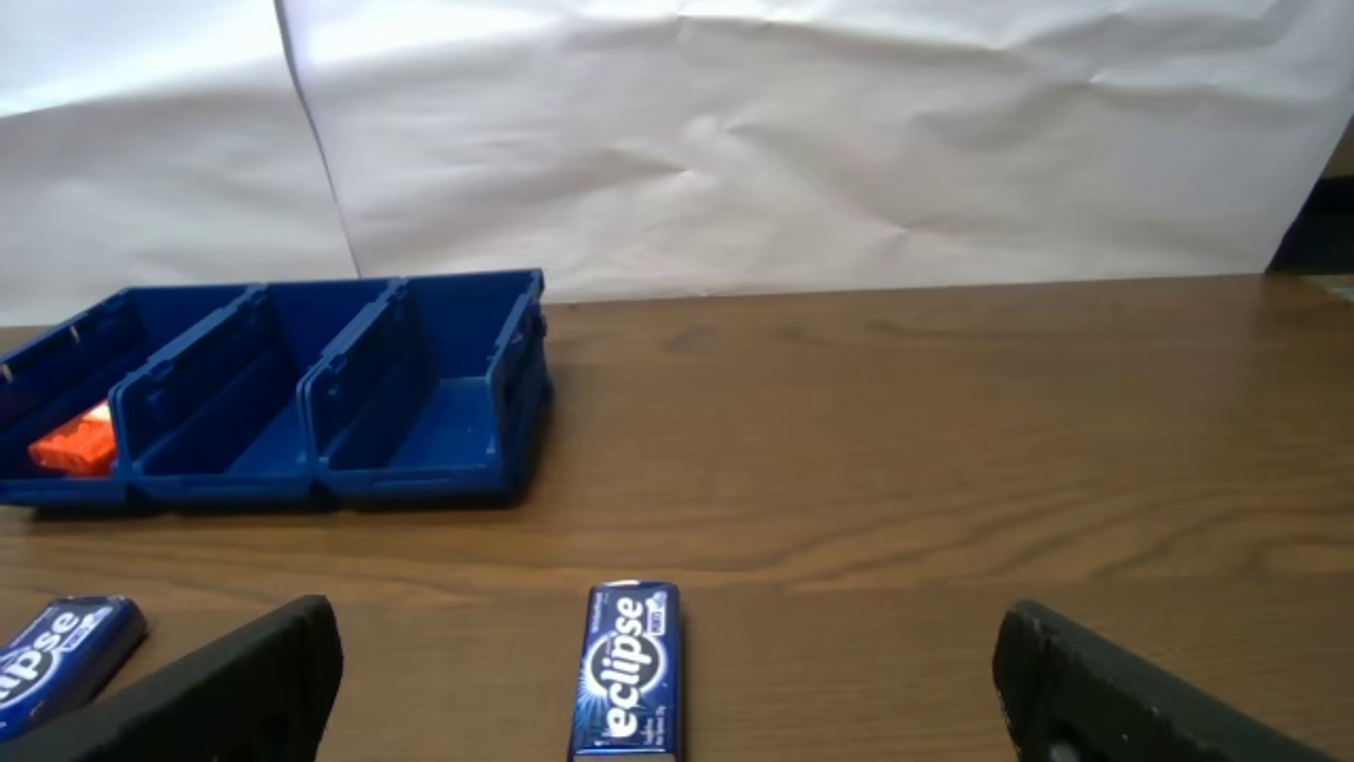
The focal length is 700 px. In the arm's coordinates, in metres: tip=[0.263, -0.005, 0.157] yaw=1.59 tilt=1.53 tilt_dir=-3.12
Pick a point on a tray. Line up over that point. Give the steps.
Tray: at (434, 432)
Where the gripper would land: below the image
Offset right in the image ≈ -0.169 m
Offset up in the image ≈ 0.294 m
Image right, in the arm's axes = (cos(yaw), sin(yaw)) = (cos(1.59), sin(1.59)) = (-0.019, 1.000)
Image up, in the arm's axes = (-sin(yaw), cos(yaw)) = (-1.000, -0.019)
Move = offset right × image right + offset up × image up = -0.169 × (-0.019, 1.000) + 0.294 × (-1.000, -0.019) = (-0.291, -0.175) m
Goal = tip + move = (0.263, -0.005) + (-0.291, -0.175) = (-0.028, -0.180) m
Length of the move = √((-0.291)² + (-0.175)²) = 0.340 m
Already lined up (within 0.02 m)? 0.340 ≥ 0.02, so no
